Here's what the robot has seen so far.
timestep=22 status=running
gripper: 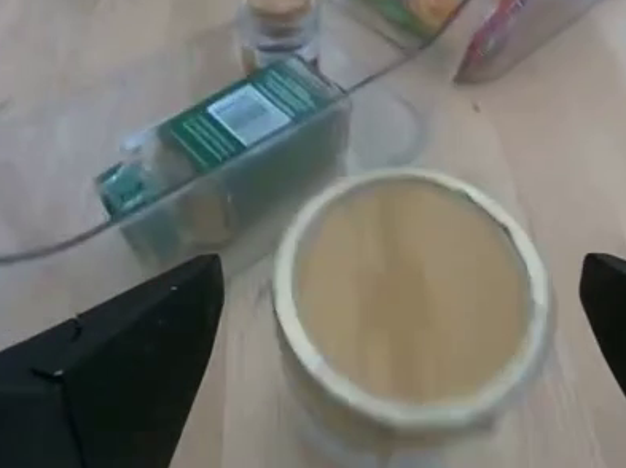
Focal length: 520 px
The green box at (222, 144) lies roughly 12.4 cm from the fingertips.
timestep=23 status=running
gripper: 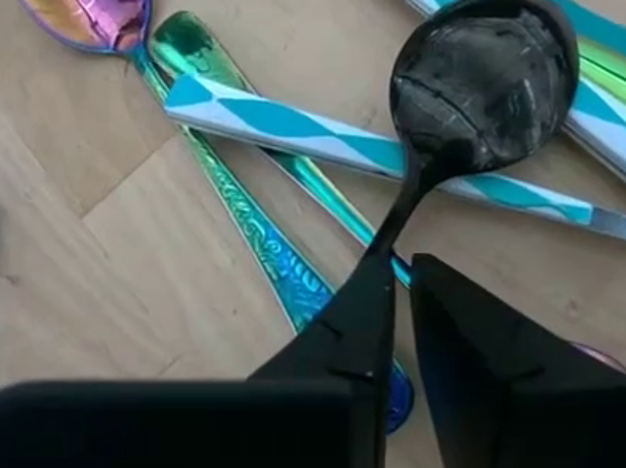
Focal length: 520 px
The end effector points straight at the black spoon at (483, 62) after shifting 1.5 cm to the right and 4.3 cm up.
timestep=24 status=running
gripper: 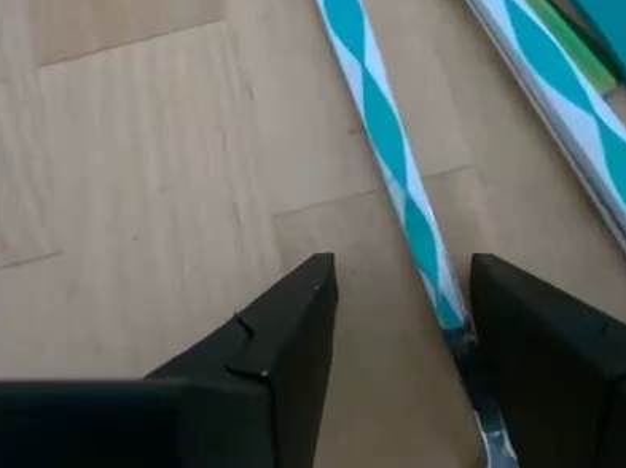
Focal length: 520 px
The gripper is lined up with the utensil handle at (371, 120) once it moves 0.6 cm to the left and 3.2 cm up.
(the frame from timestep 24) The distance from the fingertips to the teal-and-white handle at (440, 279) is 1.5 cm.
